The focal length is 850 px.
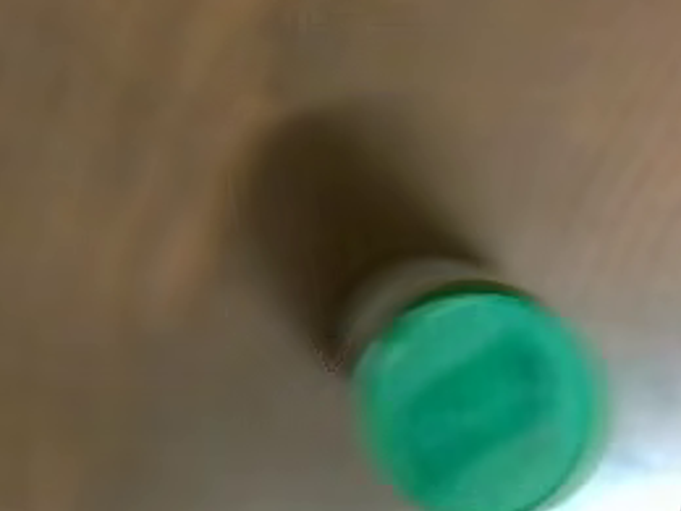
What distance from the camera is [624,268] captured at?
32.3 cm

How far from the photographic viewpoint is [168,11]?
310 mm

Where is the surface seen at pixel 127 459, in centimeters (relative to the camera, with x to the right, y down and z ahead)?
(-8.5, 8.1, 32.8)

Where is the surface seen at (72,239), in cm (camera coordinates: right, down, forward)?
(-10.4, -0.6, 31.8)

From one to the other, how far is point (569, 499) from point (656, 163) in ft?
0.416

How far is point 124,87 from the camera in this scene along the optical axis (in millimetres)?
313

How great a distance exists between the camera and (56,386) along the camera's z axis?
1.061ft

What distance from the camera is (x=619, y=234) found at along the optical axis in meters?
0.321

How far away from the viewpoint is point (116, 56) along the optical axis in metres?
0.311

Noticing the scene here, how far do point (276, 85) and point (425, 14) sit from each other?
0.191 feet

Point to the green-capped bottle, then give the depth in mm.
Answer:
(478,404), 243 mm

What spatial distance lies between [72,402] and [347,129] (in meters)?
0.150

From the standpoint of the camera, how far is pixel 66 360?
322 mm

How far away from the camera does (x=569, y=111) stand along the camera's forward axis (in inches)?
12.46

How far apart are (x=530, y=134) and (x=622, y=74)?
3.7 centimetres
